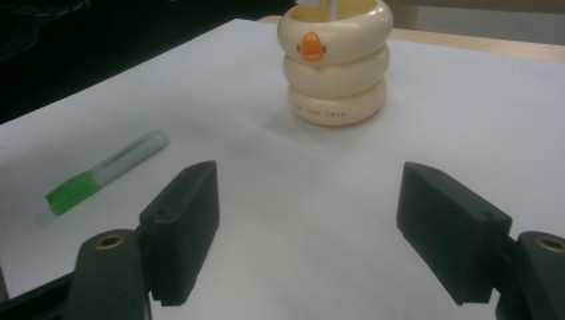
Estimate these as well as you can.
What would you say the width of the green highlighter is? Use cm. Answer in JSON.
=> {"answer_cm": 2.1}
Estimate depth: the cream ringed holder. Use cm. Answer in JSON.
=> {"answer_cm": 24.1}
